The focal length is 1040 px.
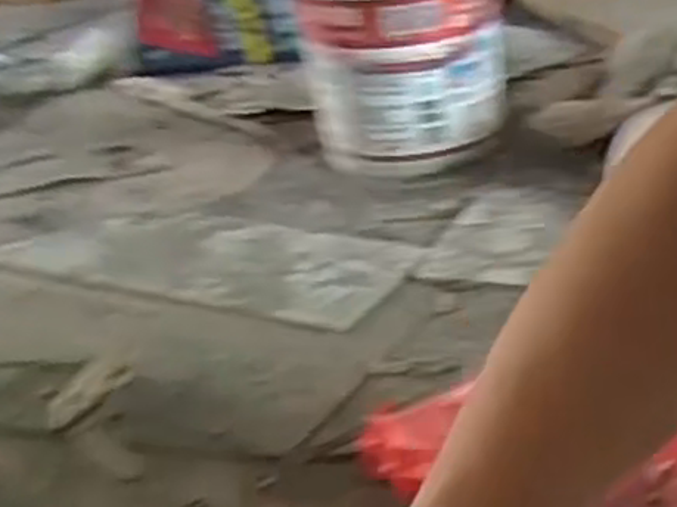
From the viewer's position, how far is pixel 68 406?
3.511 ft

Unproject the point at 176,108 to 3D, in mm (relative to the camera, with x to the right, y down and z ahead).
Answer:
(-278, -256, 1947)

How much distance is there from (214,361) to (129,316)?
0.19m

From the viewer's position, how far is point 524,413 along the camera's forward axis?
395 mm

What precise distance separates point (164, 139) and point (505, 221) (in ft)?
2.37

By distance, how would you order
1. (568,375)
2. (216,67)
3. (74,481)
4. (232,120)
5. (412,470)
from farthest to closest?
(216,67)
(232,120)
(74,481)
(412,470)
(568,375)

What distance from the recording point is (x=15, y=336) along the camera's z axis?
132.2 centimetres

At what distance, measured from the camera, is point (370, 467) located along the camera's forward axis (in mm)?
881

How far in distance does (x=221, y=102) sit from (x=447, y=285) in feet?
2.89

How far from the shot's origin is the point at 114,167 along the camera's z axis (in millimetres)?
1739

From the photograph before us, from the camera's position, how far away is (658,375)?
0.39 m

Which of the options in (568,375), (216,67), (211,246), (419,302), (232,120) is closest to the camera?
(568,375)

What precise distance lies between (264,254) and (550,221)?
36.0cm

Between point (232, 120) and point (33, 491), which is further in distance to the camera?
point (232, 120)

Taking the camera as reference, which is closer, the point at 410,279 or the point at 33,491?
the point at 33,491

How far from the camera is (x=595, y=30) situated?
1884 millimetres

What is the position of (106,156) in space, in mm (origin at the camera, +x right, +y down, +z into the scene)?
(-362, -153, 1781)

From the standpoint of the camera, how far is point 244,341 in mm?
1142

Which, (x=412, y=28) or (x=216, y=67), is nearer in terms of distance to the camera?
(x=412, y=28)

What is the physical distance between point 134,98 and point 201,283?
0.82 metres

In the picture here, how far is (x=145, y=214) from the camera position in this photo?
153.8 cm

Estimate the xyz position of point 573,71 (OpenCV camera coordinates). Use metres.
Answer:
(0.426, -0.334, 1.871)

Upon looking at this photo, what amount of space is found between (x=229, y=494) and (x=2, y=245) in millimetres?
750
